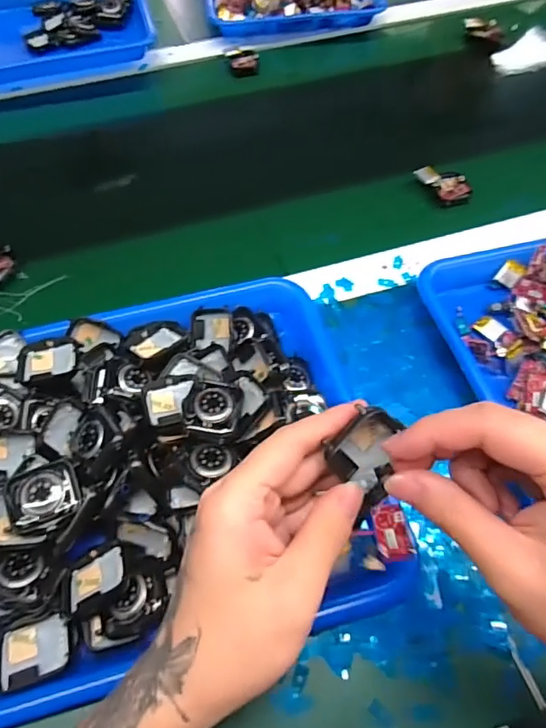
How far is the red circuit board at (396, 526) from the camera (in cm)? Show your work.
Edges: (385, 500), (400, 561)
Physical size ≈ 3.0 cm
Size in the image = √((400 − 385)² + (561 − 500)²) = 63 px
Focal length ≈ 490 px
Distance from the camera = focal length × physical size / size in the image = 490 × 3.0 / 63 = 23.3 cm
